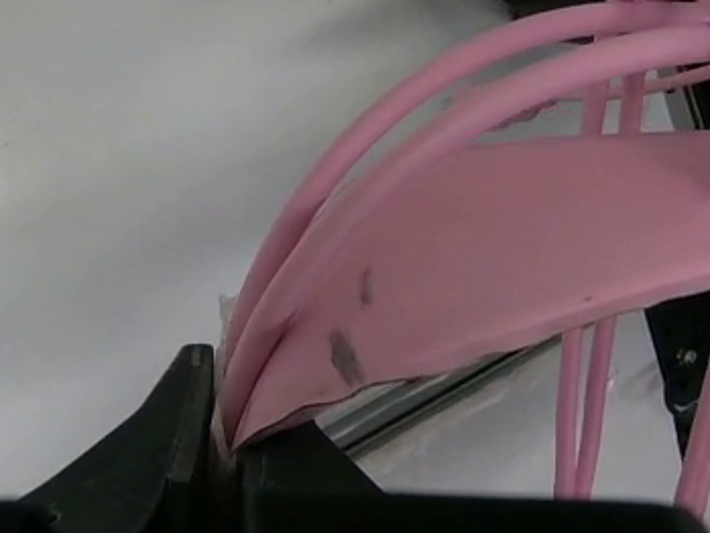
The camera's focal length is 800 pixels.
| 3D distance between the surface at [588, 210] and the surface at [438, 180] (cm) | 1.9 |
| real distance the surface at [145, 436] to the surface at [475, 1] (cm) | 42.2 |
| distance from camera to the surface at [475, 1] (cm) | 47.0 |
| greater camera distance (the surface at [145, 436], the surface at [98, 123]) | surface at [98, 123] |
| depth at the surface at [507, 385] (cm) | 48.9 |
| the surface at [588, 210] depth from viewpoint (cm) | 10.2 |
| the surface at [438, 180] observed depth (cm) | 10.8 |
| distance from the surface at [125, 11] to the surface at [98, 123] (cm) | 5.6 |
